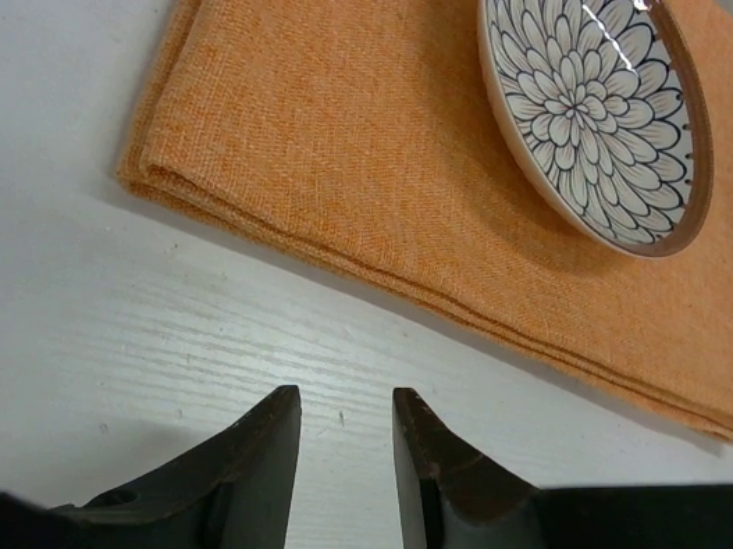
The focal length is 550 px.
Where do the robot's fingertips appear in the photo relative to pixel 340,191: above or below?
below

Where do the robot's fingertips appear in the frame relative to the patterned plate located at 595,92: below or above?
below

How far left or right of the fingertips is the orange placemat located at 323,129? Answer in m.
left 0.015 m

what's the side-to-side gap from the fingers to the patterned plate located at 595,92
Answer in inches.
right 5.8 in

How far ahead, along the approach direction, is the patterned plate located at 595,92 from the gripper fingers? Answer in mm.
254 mm

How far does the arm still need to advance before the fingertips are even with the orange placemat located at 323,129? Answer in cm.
13.1 cm

